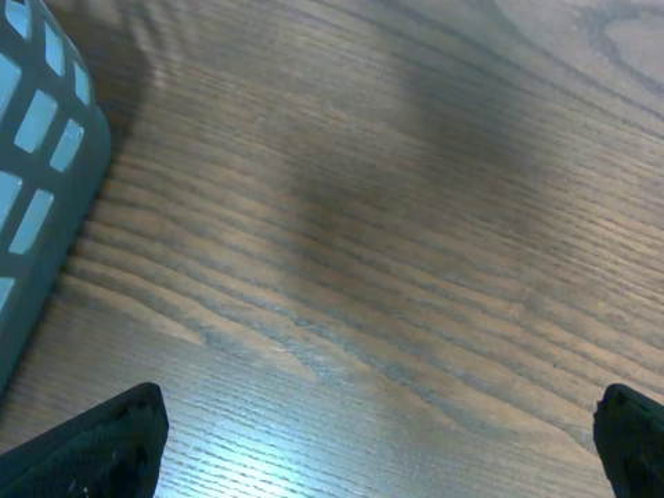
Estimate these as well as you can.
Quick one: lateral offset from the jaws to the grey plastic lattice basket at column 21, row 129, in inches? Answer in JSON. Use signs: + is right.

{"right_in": -4.9}

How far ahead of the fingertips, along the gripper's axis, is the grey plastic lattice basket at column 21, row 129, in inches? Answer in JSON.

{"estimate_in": 3.4}

